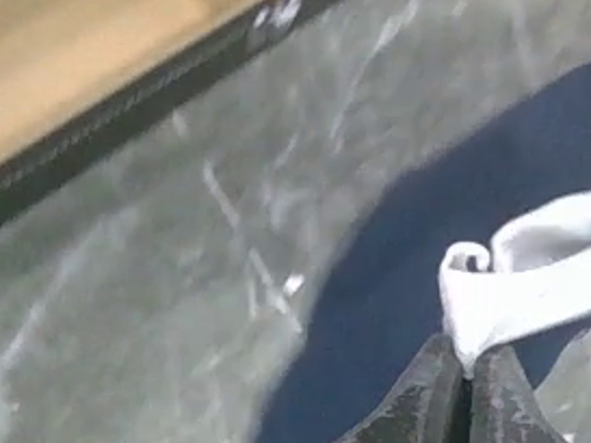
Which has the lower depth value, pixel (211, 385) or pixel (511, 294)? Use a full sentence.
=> Checking pixel (211, 385) against pixel (511, 294), the one with less depth is pixel (511, 294).
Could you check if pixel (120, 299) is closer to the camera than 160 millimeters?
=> No.
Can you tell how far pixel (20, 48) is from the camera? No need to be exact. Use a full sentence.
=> Pixel (20, 48) is at a depth of 406 millimeters.
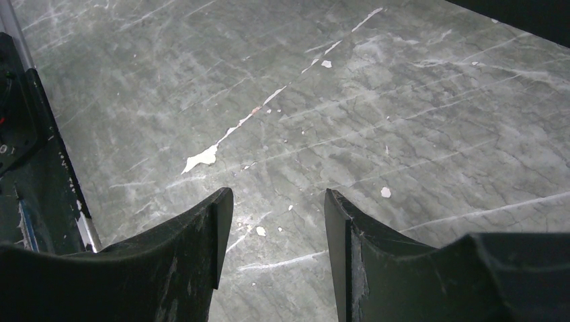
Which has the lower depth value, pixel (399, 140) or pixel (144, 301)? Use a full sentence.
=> Checking pixel (399, 140) against pixel (144, 301), the one with less depth is pixel (144, 301).
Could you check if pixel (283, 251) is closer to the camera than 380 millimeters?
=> Yes.
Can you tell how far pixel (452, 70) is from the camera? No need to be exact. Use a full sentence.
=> Pixel (452, 70) is at a depth of 205 millimeters.
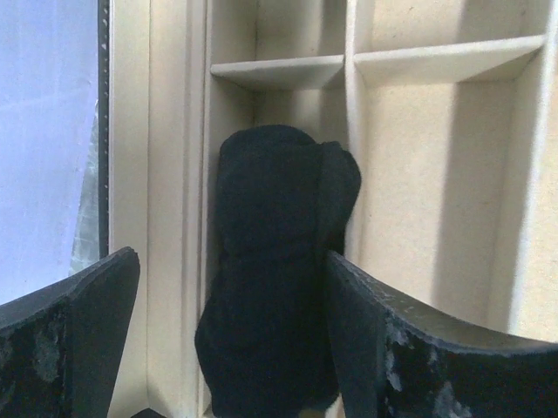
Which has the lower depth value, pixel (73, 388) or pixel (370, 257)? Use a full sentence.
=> Checking pixel (73, 388) against pixel (370, 257), the one with less depth is pixel (73, 388).
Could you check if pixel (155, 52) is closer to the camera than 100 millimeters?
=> No.
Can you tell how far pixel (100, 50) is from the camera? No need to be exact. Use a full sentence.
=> Pixel (100, 50) is at a depth of 151 millimeters.
